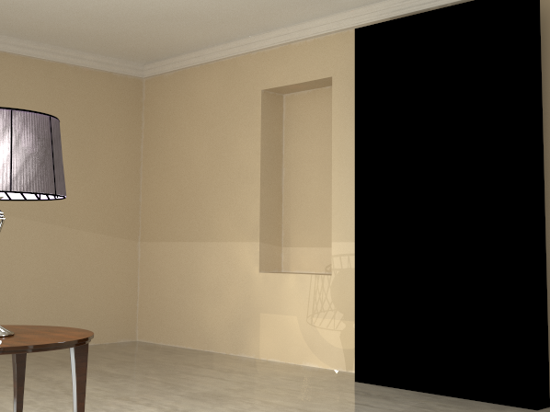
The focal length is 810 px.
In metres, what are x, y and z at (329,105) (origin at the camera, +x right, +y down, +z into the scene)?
(0.39, -0.72, 5.79)

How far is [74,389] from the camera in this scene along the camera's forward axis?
2547 mm

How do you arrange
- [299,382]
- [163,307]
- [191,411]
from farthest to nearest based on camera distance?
[163,307], [299,382], [191,411]

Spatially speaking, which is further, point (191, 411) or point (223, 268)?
point (223, 268)

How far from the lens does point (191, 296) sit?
6.44 m

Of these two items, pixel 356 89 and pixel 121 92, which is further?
pixel 121 92

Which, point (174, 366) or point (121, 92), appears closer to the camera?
point (174, 366)

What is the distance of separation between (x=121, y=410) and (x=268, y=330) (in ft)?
6.41

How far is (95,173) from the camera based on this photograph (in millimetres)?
6693

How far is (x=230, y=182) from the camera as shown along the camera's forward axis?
243 inches

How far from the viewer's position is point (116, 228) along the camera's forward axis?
682cm

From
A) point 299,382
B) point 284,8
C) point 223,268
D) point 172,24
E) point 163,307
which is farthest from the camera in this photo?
point 163,307

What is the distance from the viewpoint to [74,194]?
6.55 meters

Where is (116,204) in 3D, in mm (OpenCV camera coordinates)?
(-1324, -14, 6830)

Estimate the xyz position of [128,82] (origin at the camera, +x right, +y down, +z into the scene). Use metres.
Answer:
(-1.26, -1.06, 6.94)

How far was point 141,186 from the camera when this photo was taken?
7.01m

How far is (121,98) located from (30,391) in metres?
3.06

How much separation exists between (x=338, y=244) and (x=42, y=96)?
2697 millimetres

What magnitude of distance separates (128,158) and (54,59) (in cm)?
104

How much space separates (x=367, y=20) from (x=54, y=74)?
2.66m

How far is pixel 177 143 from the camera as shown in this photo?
6.67 metres

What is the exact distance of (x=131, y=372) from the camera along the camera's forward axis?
518 cm

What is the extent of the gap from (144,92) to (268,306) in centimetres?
235
